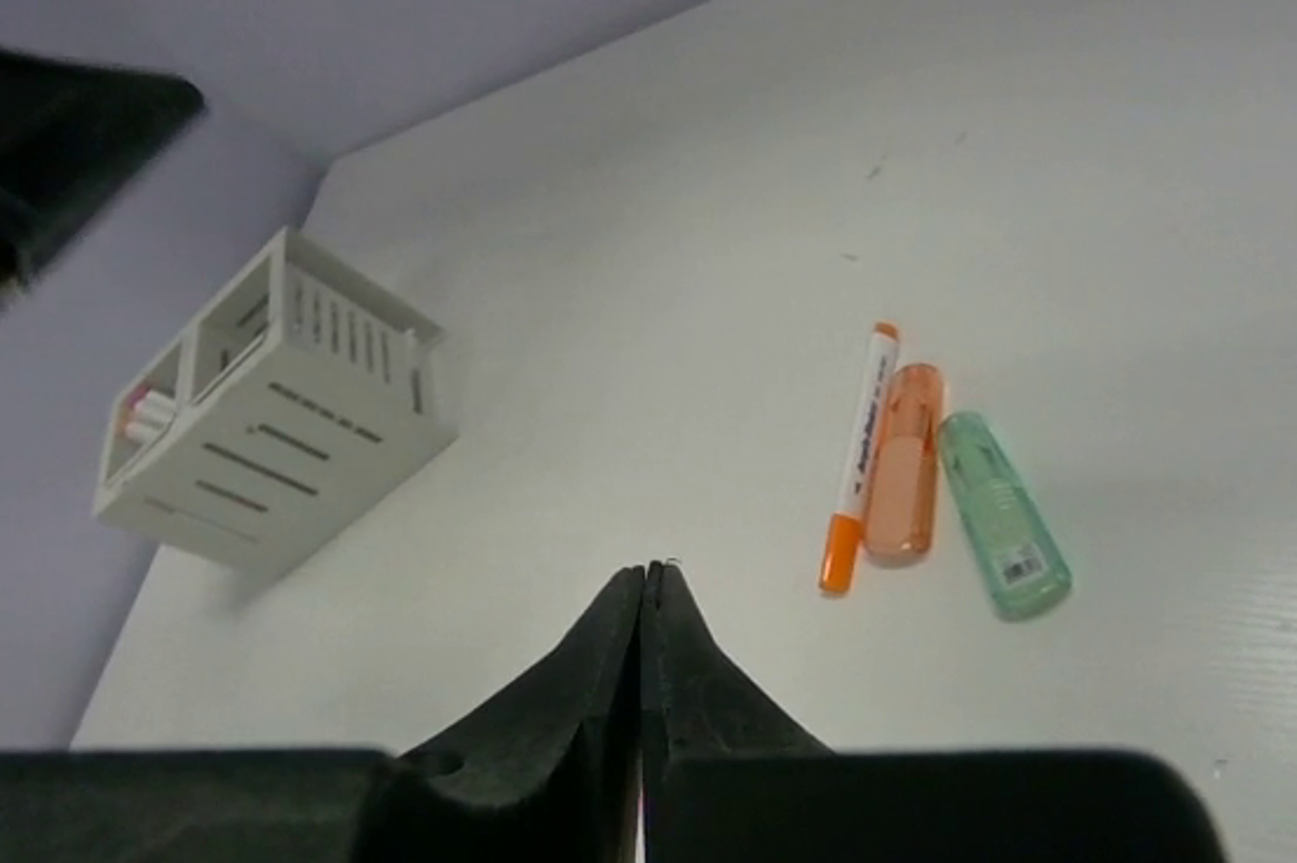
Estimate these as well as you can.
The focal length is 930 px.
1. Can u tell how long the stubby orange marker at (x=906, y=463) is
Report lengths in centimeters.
~8.5 centimeters.
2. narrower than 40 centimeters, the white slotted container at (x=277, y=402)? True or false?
True.
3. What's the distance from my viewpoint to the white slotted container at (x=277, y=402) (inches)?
~21.1 inches.
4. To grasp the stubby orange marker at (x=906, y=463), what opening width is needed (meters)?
~0.024 meters.
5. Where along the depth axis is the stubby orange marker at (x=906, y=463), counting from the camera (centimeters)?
~36.6 centimeters.
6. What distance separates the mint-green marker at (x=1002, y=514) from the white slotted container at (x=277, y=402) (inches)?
~16.1 inches.
